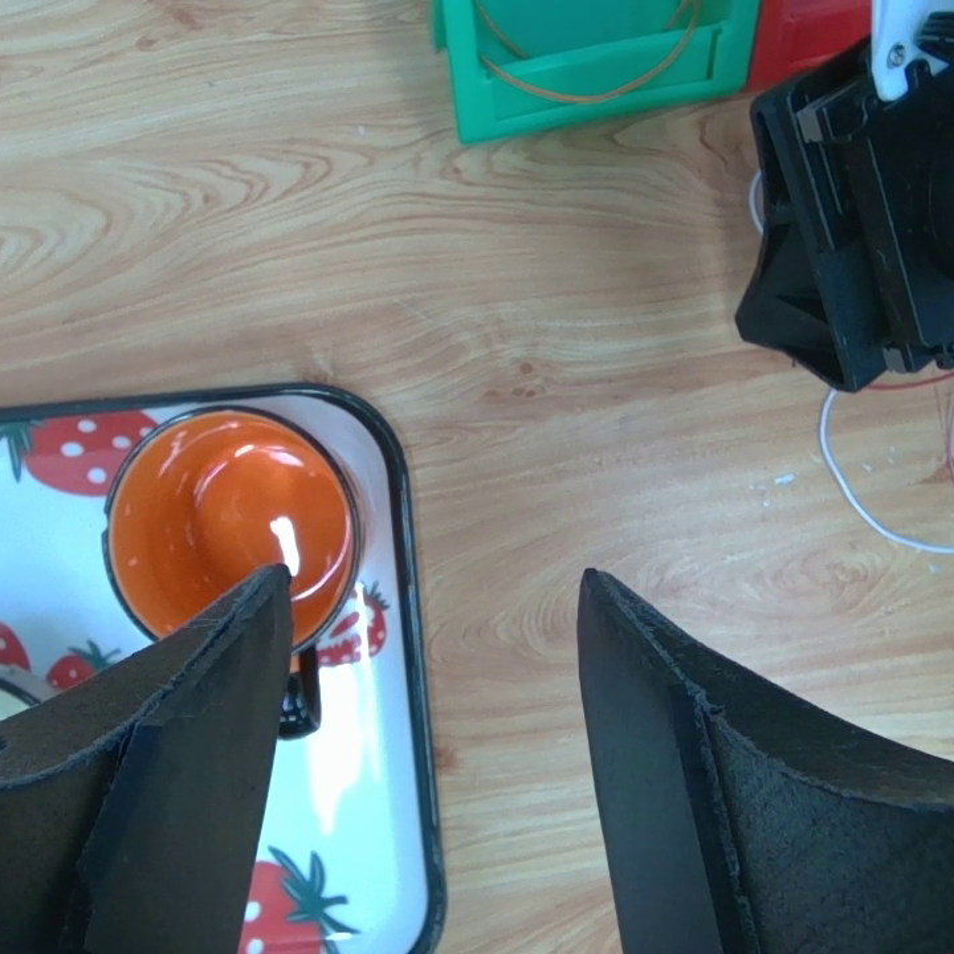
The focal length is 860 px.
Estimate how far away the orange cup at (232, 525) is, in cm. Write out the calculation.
Actual size ≈ 8.5 cm
Endpoints: (108, 516), (359, 535)
Apparent size = √((359 − 108)² + (535 − 516)²) = 252 px
Distance = focal length × actual size ÷ apparent size = 860 × 8.5 ÷ 252 = 29.0 cm
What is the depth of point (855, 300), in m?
0.27
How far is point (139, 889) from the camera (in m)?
0.07
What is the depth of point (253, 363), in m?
0.38
